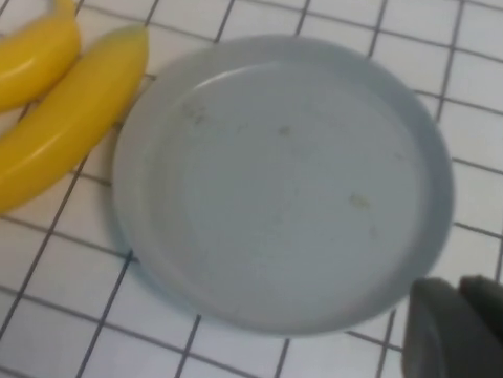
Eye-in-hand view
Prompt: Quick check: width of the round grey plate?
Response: Approx. 179 mm

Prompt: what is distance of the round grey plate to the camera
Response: Approx. 352 mm

